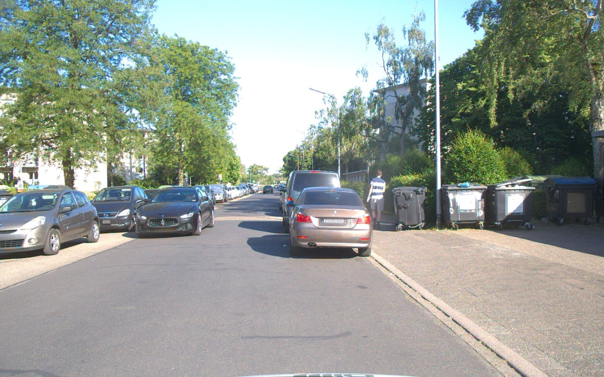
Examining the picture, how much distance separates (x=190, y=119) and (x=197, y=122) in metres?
5.71

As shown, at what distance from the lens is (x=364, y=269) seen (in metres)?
9.39

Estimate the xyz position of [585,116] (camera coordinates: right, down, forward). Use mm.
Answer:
(10648, -2534, 19398)

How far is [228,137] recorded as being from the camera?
73.7 m

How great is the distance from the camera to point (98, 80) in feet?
106

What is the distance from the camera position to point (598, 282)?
287 inches

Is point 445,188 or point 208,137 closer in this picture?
point 445,188

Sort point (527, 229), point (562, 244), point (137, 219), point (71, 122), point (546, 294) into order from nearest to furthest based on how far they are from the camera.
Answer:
point (546, 294), point (562, 244), point (527, 229), point (137, 219), point (71, 122)

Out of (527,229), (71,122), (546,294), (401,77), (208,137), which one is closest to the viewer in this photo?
(546,294)

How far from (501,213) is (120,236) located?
1173 centimetres

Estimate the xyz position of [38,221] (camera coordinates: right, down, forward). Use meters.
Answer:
(-6.07, 0.79, 11.47)

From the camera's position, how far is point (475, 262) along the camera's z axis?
9.52 meters

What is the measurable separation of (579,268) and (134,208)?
1416 cm

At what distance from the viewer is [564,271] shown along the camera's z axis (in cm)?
826

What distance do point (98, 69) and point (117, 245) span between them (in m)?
22.5

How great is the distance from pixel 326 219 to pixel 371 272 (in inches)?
73.1

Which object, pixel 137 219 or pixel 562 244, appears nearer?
pixel 562 244

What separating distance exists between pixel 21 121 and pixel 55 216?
62.7 feet

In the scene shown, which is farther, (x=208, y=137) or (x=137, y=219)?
(x=208, y=137)

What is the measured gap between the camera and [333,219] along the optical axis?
1053 centimetres

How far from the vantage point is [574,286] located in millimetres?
7189

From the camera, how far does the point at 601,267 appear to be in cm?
840

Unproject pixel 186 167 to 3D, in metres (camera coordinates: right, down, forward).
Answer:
(-18.20, -2.62, 76.90)
